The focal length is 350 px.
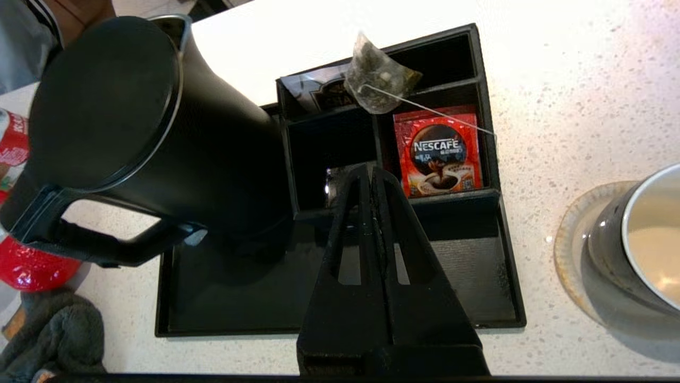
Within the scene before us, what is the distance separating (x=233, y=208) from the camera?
0.313 m

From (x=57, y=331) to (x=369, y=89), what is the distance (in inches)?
18.31

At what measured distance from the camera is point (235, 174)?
285mm

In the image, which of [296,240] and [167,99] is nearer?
[167,99]

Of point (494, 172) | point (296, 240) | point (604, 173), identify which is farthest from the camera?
point (296, 240)

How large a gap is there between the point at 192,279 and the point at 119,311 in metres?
0.123

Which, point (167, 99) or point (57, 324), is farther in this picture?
point (57, 324)

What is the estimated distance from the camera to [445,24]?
36.5 centimetres

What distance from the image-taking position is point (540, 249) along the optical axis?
299 mm

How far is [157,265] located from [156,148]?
10.63 inches

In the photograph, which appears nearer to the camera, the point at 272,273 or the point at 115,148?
the point at 115,148

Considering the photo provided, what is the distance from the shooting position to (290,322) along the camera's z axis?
0.352m

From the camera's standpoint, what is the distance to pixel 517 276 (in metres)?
0.298

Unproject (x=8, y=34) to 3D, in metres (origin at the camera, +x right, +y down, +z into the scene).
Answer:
(-0.814, -0.391, 0.833)

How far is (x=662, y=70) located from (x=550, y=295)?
0.214 metres

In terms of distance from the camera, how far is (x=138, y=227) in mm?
447

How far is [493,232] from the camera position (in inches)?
12.00

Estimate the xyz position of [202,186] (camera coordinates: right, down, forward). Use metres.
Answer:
(-0.108, -0.007, 0.266)

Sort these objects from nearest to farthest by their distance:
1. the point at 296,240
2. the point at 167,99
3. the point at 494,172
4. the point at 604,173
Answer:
the point at 167,99 → the point at 494,172 → the point at 604,173 → the point at 296,240

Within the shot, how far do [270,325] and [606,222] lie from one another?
1.004ft

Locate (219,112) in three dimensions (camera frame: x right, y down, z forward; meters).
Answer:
(-0.091, -0.061, 0.255)

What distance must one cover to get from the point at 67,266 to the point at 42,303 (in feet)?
0.198

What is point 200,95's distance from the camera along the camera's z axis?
0.234 m
